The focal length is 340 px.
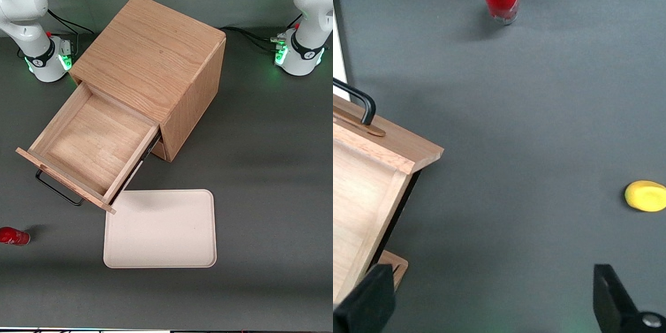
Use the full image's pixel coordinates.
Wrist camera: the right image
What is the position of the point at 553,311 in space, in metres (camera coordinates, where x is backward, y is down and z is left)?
(-0.711, 0.300, -0.112)

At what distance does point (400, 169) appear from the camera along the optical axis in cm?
34.6

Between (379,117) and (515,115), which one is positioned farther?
(515,115)

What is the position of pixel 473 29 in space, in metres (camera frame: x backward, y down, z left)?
(-0.605, -0.247, 0.046)

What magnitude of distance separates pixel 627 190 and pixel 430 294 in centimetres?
44.7

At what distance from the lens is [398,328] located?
730mm

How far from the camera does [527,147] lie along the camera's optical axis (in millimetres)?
644

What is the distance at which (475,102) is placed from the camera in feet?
2.069

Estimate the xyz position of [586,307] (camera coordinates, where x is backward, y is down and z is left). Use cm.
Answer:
(-70.7, 29.3, -18.1)

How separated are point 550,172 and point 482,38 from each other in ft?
0.915

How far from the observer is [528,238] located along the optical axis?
2.234ft

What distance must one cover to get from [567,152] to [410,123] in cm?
30.1

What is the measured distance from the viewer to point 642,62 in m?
0.604

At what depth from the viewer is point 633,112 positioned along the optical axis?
0.623 m

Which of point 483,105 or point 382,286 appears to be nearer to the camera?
point 382,286

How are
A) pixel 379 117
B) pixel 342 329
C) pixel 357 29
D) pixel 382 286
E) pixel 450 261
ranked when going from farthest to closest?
pixel 450 261
pixel 357 29
pixel 379 117
pixel 382 286
pixel 342 329

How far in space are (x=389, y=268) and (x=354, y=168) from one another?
343mm

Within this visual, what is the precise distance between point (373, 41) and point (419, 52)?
86mm

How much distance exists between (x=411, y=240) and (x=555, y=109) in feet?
1.253

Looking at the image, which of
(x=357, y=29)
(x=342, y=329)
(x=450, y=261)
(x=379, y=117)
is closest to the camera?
(x=342, y=329)

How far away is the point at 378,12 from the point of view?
0.605 metres

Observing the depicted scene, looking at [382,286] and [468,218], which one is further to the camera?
[468,218]

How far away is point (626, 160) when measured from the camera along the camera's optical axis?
64.2cm
